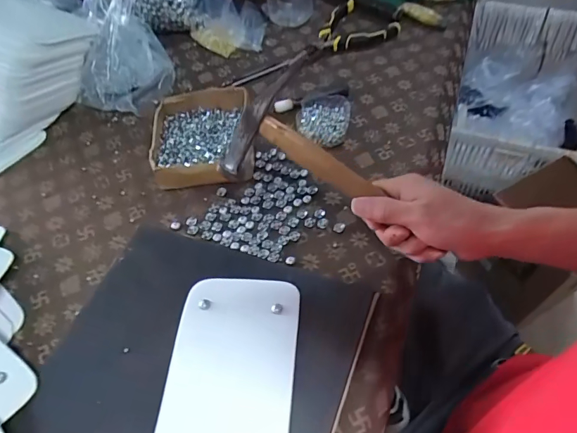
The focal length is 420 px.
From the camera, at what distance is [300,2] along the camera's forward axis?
0.745m

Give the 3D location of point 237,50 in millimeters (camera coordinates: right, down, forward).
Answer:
(-80, -262, 689)

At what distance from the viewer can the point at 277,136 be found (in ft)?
1.294

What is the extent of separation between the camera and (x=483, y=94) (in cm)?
146.0

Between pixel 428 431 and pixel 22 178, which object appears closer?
pixel 428 431

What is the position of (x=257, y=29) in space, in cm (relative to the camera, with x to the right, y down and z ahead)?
(-5.1, -31.0, 72.3)

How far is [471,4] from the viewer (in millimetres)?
744

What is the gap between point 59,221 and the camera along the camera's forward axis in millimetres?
539

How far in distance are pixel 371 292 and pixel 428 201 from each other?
0.396 ft

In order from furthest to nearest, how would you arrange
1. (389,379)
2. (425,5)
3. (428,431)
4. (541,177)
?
(541,177)
(425,5)
(428,431)
(389,379)

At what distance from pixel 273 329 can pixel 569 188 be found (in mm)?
926

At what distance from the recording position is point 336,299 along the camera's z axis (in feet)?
1.454

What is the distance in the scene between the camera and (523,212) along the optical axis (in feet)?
1.242

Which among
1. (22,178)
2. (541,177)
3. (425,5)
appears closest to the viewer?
(22,178)

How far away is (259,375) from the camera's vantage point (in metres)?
0.413

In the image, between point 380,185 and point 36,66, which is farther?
point 36,66

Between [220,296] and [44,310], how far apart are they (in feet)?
0.662

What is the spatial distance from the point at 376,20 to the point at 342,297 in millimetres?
530

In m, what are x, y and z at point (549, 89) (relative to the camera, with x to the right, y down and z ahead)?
(0.871, -0.423, 1.403)

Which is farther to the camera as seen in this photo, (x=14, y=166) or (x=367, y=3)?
(x=367, y=3)

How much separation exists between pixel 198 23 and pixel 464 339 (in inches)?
25.02

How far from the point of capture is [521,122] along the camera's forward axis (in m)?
1.289

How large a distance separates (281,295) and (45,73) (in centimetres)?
45.9
